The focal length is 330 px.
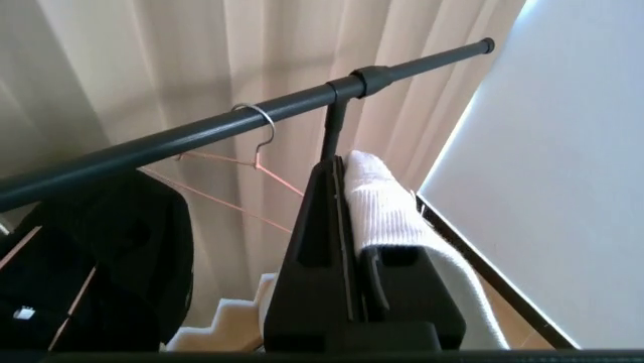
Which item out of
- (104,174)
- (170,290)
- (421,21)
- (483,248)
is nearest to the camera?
(104,174)

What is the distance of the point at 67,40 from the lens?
41.5cm

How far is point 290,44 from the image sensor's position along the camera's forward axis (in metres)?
0.65

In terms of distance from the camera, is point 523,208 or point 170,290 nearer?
point 170,290

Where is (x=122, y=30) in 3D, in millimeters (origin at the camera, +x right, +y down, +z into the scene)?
(-278, -211, 469)

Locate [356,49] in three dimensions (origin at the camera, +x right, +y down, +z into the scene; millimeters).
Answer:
(85, -291, 743)

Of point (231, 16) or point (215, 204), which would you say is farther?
point (215, 204)

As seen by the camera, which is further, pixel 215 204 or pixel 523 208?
pixel 523 208

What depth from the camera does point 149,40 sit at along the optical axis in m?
0.51

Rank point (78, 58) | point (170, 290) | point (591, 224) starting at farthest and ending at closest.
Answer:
point (591, 224)
point (170, 290)
point (78, 58)

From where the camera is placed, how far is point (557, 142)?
3.670ft

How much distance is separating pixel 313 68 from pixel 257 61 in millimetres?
133

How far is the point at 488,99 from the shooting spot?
126.1 centimetres

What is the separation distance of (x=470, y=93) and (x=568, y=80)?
308 millimetres

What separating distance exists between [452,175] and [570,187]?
47.4cm

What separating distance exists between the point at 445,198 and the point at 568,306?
0.64 m

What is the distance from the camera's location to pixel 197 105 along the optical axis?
614mm

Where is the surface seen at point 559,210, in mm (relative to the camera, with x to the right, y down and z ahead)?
(878, 111, 1196)

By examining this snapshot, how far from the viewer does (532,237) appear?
1.33 metres

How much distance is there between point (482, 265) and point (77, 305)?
1.62 m

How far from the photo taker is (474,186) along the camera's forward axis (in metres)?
1.46

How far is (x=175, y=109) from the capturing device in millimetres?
612

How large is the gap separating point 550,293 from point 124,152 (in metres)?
1.63
